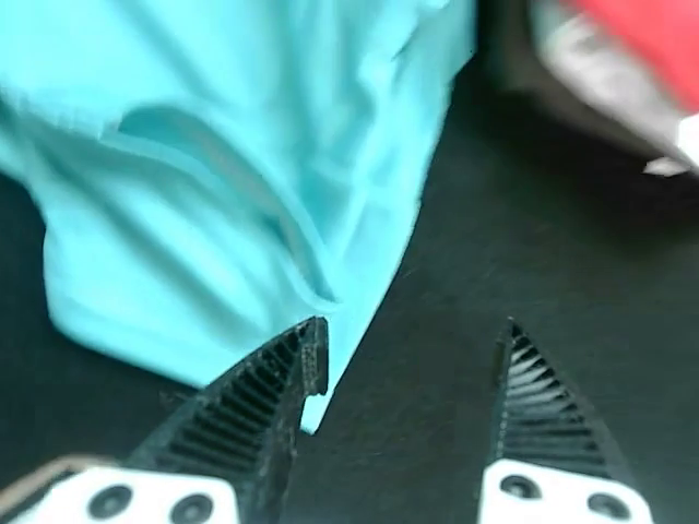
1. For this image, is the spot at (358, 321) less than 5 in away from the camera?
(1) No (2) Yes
(1)
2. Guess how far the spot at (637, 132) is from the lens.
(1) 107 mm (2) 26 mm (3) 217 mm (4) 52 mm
(3)
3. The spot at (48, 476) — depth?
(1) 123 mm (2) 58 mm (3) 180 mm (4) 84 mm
(3)
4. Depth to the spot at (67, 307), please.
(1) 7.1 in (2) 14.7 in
(1)
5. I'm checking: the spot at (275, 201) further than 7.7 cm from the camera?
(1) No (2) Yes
(2)
